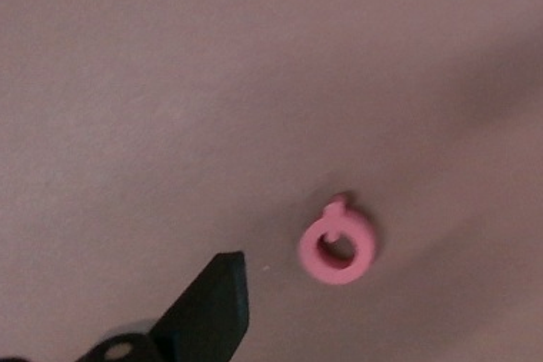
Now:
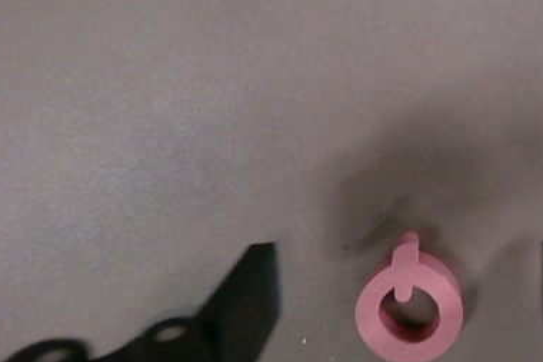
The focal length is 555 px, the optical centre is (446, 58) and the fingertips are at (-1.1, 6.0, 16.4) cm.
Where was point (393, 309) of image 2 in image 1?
[325, 246]
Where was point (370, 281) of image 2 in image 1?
[309, 228]
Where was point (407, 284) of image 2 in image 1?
[336, 229]
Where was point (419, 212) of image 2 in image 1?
[344, 181]
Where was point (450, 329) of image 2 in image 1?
[367, 259]
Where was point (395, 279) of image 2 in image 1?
[326, 227]
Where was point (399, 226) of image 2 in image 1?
[330, 191]
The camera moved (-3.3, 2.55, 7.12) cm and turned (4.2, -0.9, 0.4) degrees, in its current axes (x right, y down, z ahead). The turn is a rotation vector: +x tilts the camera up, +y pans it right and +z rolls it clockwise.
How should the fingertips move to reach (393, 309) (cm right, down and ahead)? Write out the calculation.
Same point in image 1: (325, 246)
Lens distortion: small
Corrected for the turn = (325, 246) rotated by (-4.2, 0.9, -0.4) degrees = (332, 293)
Parallax in x = 332 - 393 = -61 px
Pixels from centre = 332 - 446 = -114 px
Depth = (focal length * move right - pixels from centre * move ahead) / parallax = (555 * (-3.3) - (-114) * 7.12) / (-61) = (-1831.5 - (-811.68)) / (-61) = -1019.82 / (-61) = 16.7 cm
Right of the camera = (x - centre x) * depth / focal length = (393 - 446) * 16.7 / 555 = -1.6 cm
Down from the camera = (y - centre y) * depth / focal length = (309 - 58) * 16.7 / 555 = 7.6 cm
Offset = (right, down, depth) - fingertips = (-1.6, 7.6, 16.7) - (-1.1, 6.0, 16.4) = (-0.5, 1.6, 0.3) cm
Between the fingers? maybe
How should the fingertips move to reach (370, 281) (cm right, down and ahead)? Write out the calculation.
Same point in image 1: (309, 228)
Lens distortion: small
Corrected for the turn = (309, 228) rotated by (-4.2, 0.9, -0.4) degrees = (316, 274)
Parallax in x = 316 - 370 = -54 px
Pixels from centre = 316 - 446 = -130 px
Depth = (focal length * move right - pixels from centre * move ahead) / parallax = (555 * (-3.3) - (-130) * 7.12) / (-54) = (-1831.5 - (-925.6)) / (-54) = -905.9 / (-54) = 16.8 cm
Right of the camera = (x - centre x) * depth / focal length = (370 - 446) * 16.8 / 555 = -2.3 cm
Down from the camera = (y - centre y) * depth / focal length = (281 - 58) * 16.8 / 555 = 6.8 cm
Offset = (right, down, depth) - fingertips = (-2.3, 6.8, 16.8) - (-1.1, 6.0, 16.4) = (-1.2, 0.8, 0.4) cm
Between the fingers? yes
